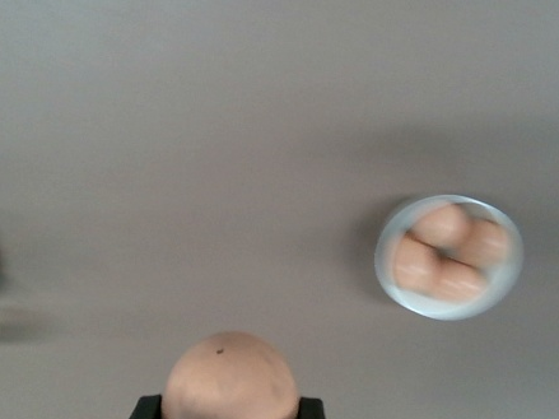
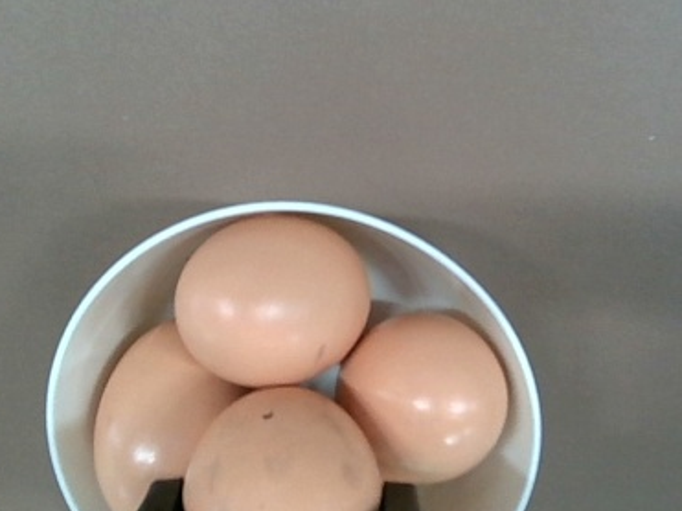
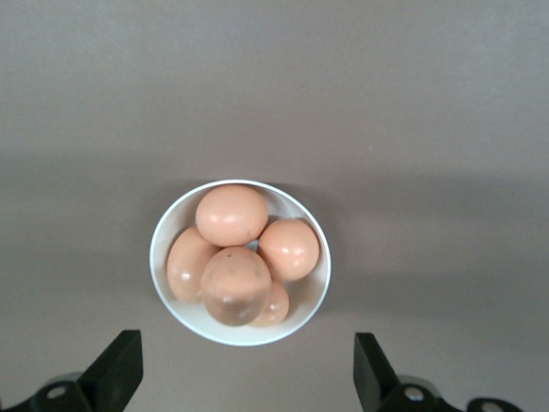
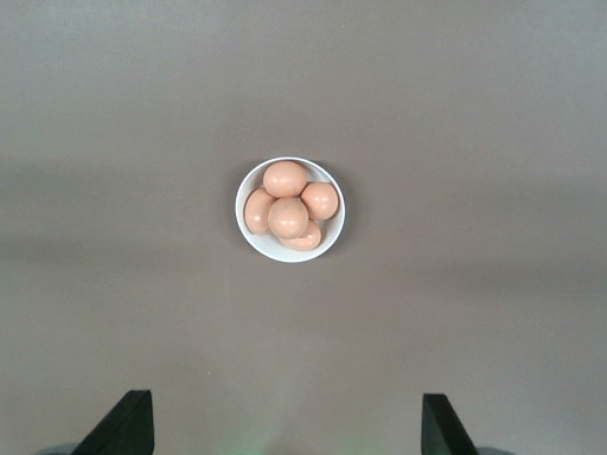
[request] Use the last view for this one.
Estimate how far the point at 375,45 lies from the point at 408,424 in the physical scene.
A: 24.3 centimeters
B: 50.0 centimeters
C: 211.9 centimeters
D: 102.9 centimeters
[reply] B: 50.0 centimeters
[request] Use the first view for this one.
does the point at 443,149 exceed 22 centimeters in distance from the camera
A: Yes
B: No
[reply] A: Yes
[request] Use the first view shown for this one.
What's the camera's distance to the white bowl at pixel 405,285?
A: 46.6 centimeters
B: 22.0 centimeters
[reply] A: 46.6 centimeters
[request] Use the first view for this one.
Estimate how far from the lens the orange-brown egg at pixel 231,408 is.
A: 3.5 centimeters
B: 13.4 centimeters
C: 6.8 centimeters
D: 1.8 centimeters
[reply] B: 13.4 centimeters
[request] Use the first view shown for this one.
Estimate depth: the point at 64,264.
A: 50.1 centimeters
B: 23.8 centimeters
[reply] A: 50.1 centimeters
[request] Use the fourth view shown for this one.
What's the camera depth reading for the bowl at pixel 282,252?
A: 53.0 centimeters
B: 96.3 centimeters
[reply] A: 53.0 centimeters
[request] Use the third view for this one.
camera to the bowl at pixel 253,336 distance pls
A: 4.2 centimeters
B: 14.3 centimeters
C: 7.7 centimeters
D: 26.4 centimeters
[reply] D: 26.4 centimeters
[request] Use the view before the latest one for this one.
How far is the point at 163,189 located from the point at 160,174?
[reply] 1.2 centimeters.
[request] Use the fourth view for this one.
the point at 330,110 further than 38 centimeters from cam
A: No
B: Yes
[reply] B: Yes
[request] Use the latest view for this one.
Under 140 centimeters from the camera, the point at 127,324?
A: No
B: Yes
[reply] B: Yes
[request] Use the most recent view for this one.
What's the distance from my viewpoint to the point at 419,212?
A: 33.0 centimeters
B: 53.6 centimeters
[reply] B: 53.6 centimeters
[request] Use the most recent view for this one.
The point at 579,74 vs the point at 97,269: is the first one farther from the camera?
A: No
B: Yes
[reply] A: No
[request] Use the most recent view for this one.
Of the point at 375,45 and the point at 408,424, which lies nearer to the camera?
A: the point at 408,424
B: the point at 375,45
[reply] B: the point at 375,45
